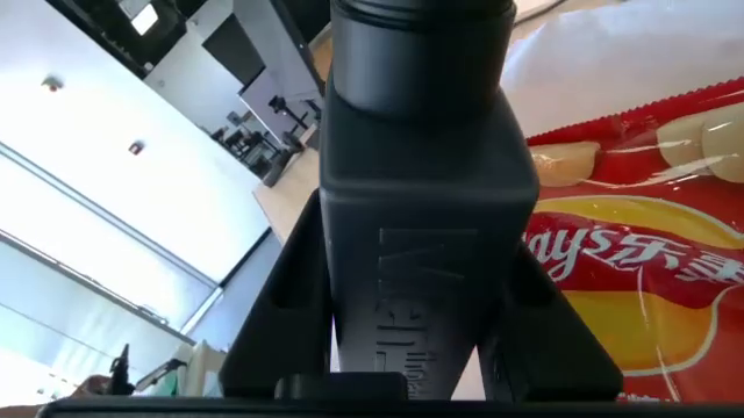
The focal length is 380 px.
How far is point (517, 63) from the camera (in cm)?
52.1
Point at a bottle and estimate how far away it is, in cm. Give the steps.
Location: (430, 179)
Endpoints: (321, 199), (535, 199)
Apparent size = 535 − 321 = 214 px
Actual size ≈ 3.4 cm
Distance from the camera = focal length × actual size ÷ apparent size = 380 × 3.4 ÷ 214 = 6.0 cm
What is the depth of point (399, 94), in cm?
6.2
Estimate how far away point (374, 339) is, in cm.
9.1
